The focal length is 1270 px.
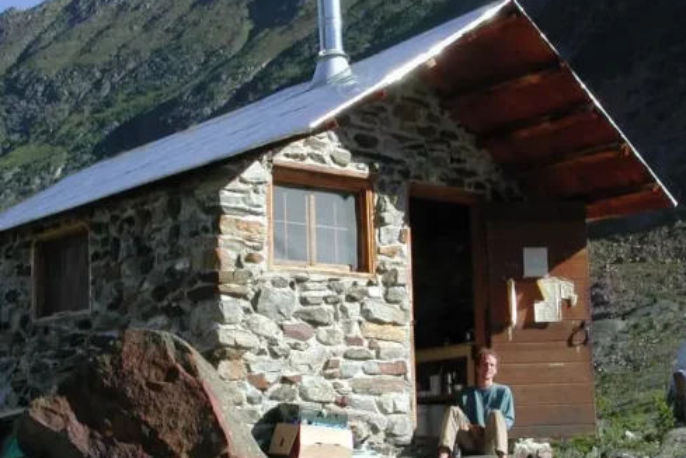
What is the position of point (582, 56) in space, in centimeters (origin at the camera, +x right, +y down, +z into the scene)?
(982, -704, 5164)

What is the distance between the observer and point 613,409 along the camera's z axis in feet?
73.5

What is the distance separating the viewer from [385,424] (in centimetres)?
1090

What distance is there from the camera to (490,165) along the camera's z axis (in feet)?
41.4

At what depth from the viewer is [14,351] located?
13.0m

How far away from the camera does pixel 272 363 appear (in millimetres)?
10247

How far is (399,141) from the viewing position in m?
11.7

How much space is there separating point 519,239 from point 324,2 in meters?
3.63

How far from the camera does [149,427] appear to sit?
705cm

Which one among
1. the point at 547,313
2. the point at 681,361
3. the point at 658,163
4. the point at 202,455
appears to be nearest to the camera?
the point at 202,455

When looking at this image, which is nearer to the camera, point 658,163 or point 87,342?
point 87,342

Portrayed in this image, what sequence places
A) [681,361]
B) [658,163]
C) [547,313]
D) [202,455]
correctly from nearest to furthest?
[202,455] → [547,313] → [681,361] → [658,163]

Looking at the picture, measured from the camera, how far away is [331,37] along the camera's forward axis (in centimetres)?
1385

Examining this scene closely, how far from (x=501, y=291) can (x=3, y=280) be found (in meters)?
5.18

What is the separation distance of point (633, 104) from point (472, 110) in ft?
114

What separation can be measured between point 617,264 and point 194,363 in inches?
1202

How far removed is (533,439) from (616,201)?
2628 mm

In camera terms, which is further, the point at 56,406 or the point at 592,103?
the point at 592,103

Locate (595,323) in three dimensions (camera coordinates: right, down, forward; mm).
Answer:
(6317, 2368, 31443)

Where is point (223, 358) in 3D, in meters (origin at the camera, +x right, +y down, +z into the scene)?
(-0.94, 1.02, 10.00)

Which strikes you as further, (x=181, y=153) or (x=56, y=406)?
(x=181, y=153)

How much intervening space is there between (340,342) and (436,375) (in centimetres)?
271

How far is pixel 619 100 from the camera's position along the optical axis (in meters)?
46.2
